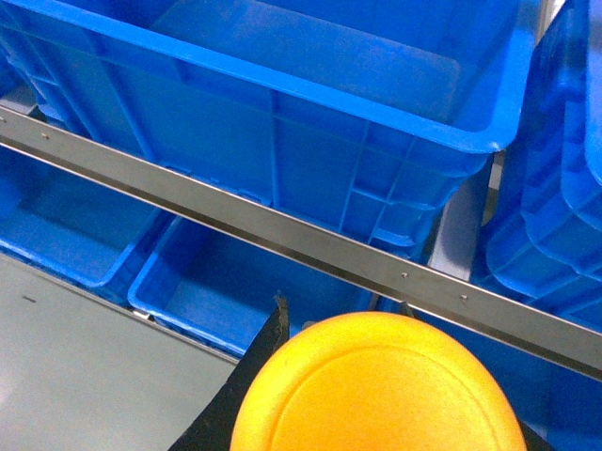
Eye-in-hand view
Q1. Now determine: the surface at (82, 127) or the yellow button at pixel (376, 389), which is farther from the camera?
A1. The surface at (82, 127)

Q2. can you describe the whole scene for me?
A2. several blue plastic bins sit around a metal rail that runs diagonally across the view, with more blue trays lower down. a rounded orange and yellow object with dark parts around it fills the bottom of the frame. a plain grey floor is visible in the lower left.

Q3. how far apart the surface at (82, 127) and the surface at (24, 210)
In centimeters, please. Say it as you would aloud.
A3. Seventy-two centimetres

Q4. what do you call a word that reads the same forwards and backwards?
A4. a palindrome

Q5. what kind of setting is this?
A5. it looks like a metal rack holding blue plastic bins above a grey floor.

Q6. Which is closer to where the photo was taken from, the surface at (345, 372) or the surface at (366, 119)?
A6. The surface at (345, 372)

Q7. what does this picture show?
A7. it shows blue plastic bins on a metal rack, with a big orange-yellow dome-shaped object up close at the bottom.

